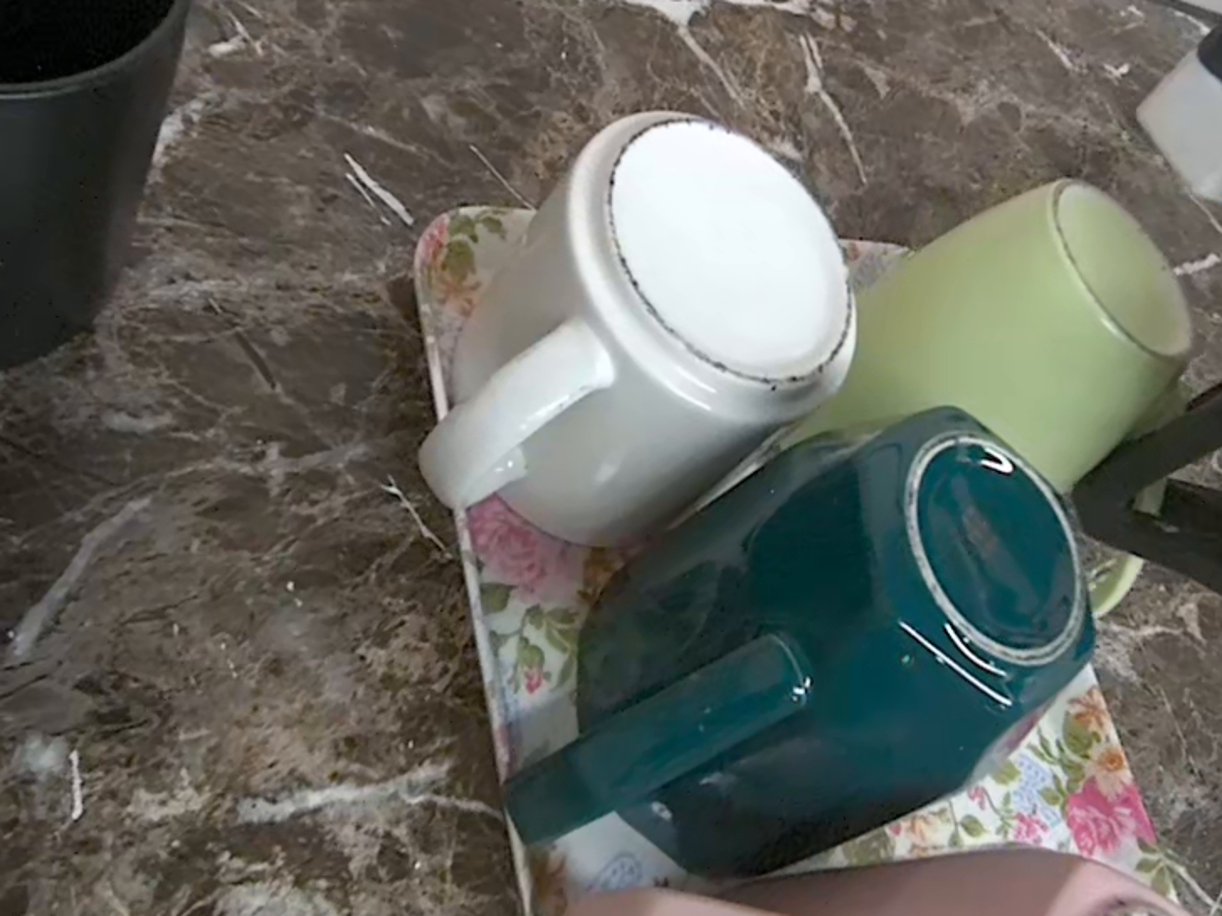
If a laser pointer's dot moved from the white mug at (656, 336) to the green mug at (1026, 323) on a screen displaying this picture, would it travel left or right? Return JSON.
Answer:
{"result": "right"}
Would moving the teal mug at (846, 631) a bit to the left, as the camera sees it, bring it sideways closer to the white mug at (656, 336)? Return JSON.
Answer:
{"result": "yes"}
